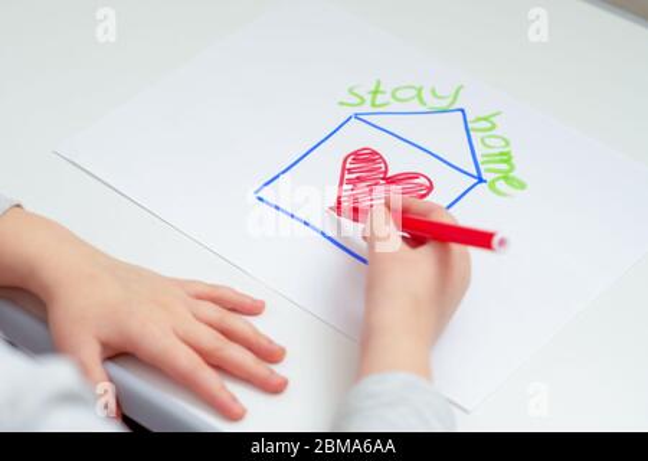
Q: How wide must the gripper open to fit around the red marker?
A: I'd estimate 1.0 centimeters.
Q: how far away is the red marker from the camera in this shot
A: About 79.2 centimeters.
